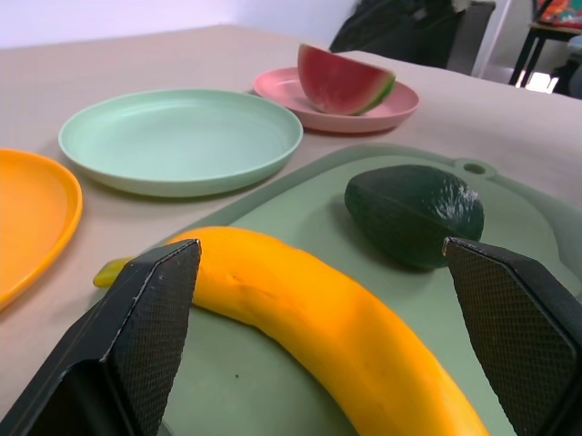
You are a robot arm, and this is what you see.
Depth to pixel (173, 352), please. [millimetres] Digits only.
80

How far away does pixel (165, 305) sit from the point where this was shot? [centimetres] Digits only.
7.5

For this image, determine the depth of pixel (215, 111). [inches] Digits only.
15.1

